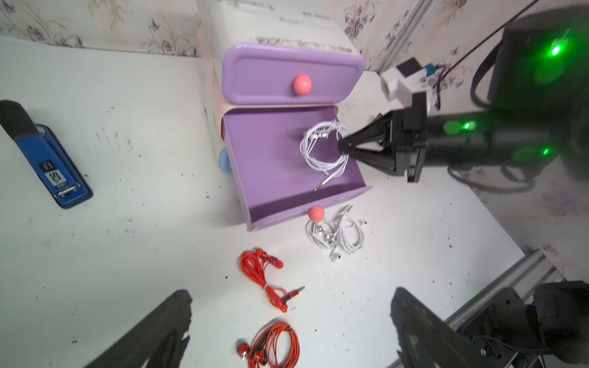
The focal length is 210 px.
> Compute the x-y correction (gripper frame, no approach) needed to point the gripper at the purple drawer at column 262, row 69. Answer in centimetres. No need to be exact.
It's 3 centimetres to the left and 9 centimetres up in the gripper's frame.
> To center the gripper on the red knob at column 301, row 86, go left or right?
right
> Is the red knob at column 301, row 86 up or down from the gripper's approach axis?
In the gripper frame, pointing straight at the red knob at column 301, row 86 requires the gripper to move up.
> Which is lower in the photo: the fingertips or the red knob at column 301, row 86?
In the photo, the fingertips appear lower than the red knob at column 301, row 86.
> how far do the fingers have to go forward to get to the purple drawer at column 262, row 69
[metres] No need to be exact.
Close to 0.20 metres.
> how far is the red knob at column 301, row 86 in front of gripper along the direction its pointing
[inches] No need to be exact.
Still 9 inches.
